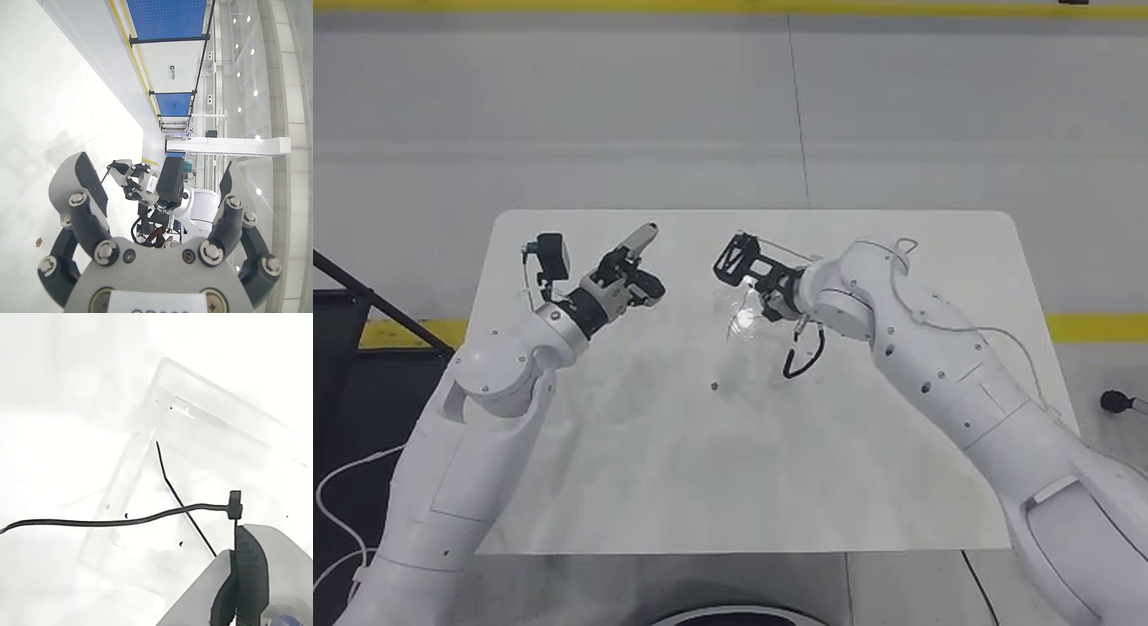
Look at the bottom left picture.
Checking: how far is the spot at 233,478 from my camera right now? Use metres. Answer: ~0.193 m
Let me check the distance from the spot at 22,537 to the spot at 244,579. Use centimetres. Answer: ~14.6 cm
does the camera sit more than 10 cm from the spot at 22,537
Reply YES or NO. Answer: YES
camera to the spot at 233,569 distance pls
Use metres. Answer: ~0.100 m
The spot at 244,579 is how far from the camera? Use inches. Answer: ~3.7 in
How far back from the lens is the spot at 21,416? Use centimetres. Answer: ~20.5 cm
